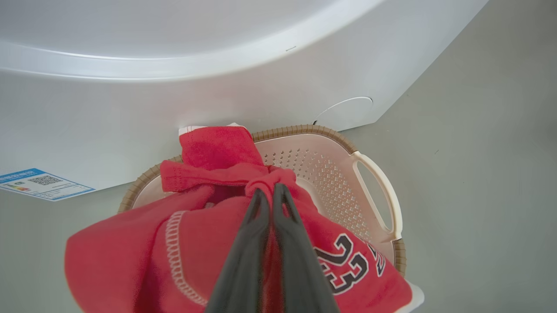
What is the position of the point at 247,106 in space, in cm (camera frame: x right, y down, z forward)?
(-3.3, -4.9, 24.2)

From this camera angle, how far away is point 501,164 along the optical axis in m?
0.425

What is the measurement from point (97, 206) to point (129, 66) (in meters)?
0.279

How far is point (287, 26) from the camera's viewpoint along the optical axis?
0.181 m

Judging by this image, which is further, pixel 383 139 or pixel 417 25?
pixel 383 139

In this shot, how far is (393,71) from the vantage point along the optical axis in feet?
0.899

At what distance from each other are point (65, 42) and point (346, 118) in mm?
344

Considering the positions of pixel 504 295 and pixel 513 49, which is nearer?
pixel 504 295

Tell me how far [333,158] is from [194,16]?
209 mm

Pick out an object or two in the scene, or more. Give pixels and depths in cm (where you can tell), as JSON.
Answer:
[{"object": "blue label", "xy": [38, 183], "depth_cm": 25.0}, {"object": "clothes", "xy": [131, 248]}, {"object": "basket", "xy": [335, 174], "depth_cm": 28.3}, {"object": "washing machine", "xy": [174, 86], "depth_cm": 18.4}]

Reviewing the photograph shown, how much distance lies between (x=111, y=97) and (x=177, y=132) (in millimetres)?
79

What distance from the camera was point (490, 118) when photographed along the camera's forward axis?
468 mm

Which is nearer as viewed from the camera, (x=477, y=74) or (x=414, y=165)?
(x=414, y=165)

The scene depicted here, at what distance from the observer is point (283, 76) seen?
8.44 inches

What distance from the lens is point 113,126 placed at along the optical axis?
20.1 cm

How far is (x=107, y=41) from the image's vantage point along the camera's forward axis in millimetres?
146

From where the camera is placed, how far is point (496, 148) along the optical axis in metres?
0.439

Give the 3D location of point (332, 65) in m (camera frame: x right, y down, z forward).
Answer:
(0.058, -0.088, 0.223)
